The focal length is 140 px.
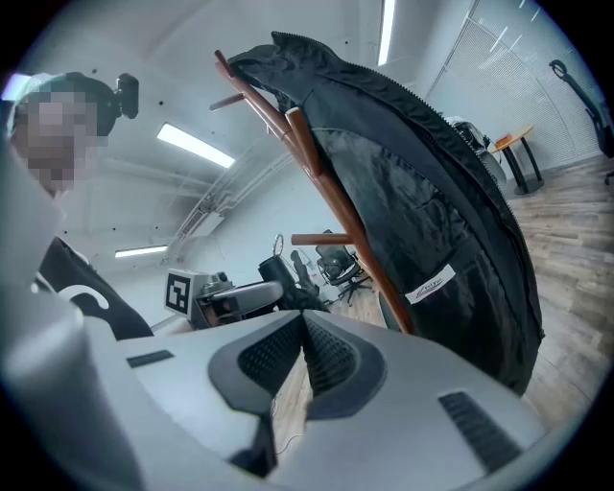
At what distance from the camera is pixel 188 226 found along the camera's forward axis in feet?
9.61

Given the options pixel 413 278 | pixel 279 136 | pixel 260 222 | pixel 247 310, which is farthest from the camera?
pixel 260 222

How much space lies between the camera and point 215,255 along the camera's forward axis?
366.7 centimetres

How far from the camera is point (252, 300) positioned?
0.18m

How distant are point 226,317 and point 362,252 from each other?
8.61 inches

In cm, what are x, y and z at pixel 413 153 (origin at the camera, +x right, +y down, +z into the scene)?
(9.8, -8.3, 10.4)

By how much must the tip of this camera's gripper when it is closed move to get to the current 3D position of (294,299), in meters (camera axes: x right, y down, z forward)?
(-0.012, 0.030, 0.097)

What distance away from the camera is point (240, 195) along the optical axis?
9.916ft

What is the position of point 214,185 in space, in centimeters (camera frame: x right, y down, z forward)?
(-178.8, -110.9, 242.0)

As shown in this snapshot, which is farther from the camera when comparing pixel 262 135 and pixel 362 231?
pixel 262 135

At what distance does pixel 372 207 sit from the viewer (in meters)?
0.15

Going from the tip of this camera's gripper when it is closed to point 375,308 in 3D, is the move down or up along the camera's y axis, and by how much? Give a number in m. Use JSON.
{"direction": "down", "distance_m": 0.754}

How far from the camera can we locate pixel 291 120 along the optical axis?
0.430ft

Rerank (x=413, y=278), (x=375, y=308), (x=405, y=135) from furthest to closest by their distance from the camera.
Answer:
(x=375, y=308) > (x=413, y=278) > (x=405, y=135)

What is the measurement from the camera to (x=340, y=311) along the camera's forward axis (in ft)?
6.74

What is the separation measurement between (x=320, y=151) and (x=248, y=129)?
3.27m

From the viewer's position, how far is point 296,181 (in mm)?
3018

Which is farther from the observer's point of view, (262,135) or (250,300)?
(262,135)

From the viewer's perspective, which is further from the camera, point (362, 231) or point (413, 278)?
point (362, 231)

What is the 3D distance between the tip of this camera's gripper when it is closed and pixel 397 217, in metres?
0.13

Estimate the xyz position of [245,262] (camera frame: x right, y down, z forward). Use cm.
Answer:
(-153.9, 48.1, 342.8)

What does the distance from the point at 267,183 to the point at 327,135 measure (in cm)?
339.4

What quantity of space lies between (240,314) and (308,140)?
0.800 ft

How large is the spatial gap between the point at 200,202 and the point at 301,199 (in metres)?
2.15

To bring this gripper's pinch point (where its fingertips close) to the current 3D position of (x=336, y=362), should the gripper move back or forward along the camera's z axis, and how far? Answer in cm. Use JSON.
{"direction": "back", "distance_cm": 4.1}

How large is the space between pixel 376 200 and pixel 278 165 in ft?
10.40

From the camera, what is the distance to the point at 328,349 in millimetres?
72
